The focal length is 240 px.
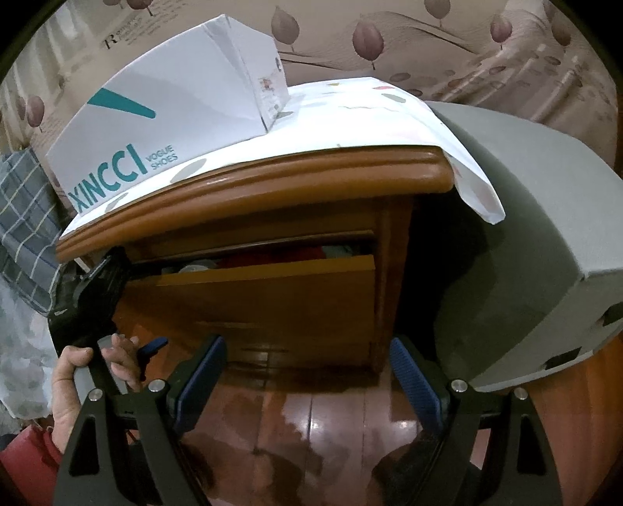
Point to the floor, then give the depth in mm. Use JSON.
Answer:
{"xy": [331, 420], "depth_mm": 424}

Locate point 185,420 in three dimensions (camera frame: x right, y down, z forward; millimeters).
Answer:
(-43, 54, 64)

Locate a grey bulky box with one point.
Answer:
(526, 234)

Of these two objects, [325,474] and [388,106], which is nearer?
[388,106]

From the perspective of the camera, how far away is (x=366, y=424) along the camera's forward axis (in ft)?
1.32

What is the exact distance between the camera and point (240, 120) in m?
0.15

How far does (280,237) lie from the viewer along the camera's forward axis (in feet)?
0.65

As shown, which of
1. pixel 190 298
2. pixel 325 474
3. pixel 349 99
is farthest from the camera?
pixel 325 474

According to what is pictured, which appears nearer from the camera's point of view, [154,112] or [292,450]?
[154,112]

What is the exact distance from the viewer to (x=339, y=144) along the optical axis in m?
0.12

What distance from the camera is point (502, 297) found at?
0.548 feet

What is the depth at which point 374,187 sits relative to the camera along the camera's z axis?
0.397 ft

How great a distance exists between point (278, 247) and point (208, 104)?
138 mm

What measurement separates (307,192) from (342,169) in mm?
23

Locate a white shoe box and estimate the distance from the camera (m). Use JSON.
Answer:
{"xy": [156, 129], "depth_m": 0.147}

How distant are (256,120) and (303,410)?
51.2 centimetres

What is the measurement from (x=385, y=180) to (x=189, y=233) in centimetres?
17.0

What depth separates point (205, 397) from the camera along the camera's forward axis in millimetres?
82

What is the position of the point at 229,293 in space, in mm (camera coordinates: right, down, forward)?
(-81, 26, 239)

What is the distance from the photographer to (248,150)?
0.469 feet

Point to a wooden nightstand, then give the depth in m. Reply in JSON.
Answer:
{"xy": [273, 183], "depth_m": 0.128}

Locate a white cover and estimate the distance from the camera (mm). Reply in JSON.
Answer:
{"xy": [351, 117], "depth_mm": 156}
